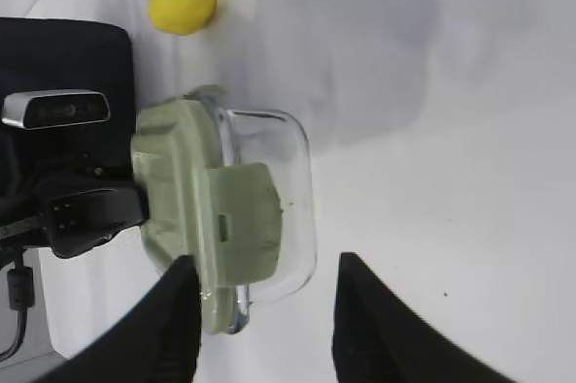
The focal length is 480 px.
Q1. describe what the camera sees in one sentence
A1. A pale green and clear plastic container lies on a white surface near dark gripper fingers, with a black device and cable on the left and a rounded object at the top.

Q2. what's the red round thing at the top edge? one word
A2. Yellow, not red; it's a ball-like object that I can't identify for sure.

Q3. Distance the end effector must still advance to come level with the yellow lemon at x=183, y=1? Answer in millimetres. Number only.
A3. 328

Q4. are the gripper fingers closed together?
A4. No, there's a gap between them.

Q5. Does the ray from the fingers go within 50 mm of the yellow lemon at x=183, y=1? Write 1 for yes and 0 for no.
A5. 0

